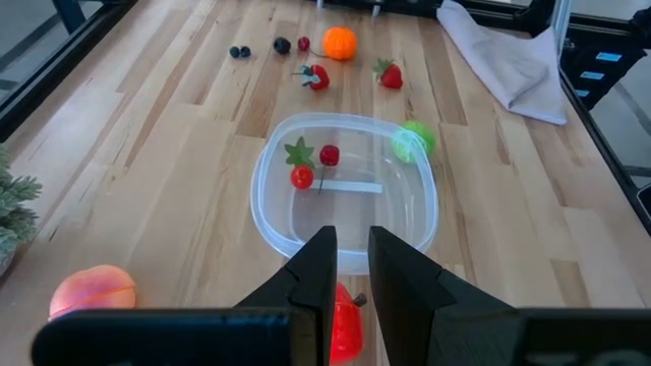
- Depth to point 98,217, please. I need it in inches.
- 12.2 in
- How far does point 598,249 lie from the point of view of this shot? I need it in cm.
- 34.7 cm
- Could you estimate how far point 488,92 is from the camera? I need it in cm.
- 49.9 cm
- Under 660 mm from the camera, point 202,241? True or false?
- true
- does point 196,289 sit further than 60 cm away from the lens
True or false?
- false
